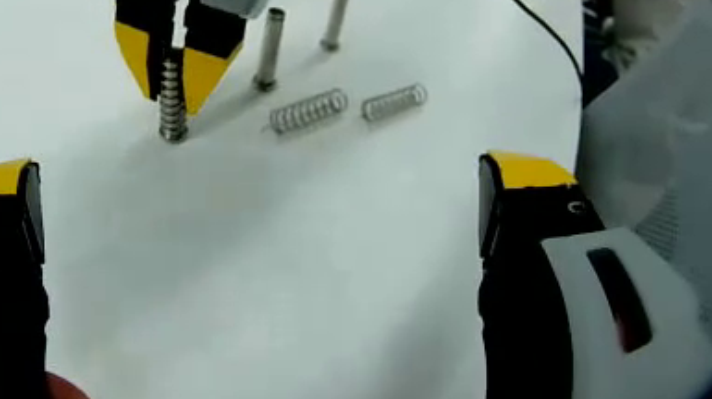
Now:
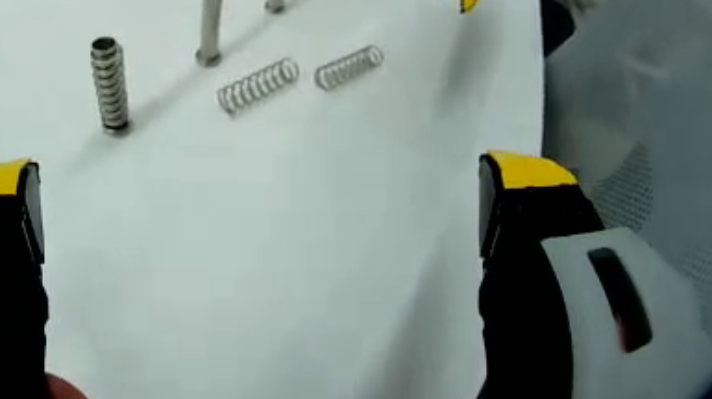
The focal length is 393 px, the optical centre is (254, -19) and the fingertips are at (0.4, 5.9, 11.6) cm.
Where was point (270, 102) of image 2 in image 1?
[318, 128]
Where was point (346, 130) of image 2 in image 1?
[387, 161]
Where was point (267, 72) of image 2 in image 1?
[317, 100]
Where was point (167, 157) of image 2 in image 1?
[217, 171]
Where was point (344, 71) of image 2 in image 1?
[390, 105]
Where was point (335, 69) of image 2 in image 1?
[381, 103]
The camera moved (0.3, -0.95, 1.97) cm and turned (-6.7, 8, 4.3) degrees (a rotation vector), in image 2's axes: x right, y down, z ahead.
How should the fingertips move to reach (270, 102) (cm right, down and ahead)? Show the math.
Same point in image 1: (318, 128)
Lens distortion: too large to triangulate
Estimated depth ≈ 22.7 cm
Right of the camera ≈ 1.0 cm
Down from the camera ≈ 7.3 cm
Offset = (right, down, depth) − fingertips = (1.0, 7.3, 22.7) − (0.4, 5.9, 11.6) = (0.6, 1.4, 11.1) cm
Between the fingers? no
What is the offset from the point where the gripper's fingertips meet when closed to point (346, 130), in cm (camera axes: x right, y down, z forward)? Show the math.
Same point in image 1: (387, 161)
Lens distortion: too large to triangulate
Estimated depth ≈ 21.2 cm
Right of the camera ≈ 5.4 cm
Down from the camera ≈ 8.7 cm
Offset = (right, down, depth) − fingertips = (5.4, 8.7, 21.2) − (0.4, 5.9, 11.6) = (5.0, 2.8, 9.6) cm
Between the fingers? no
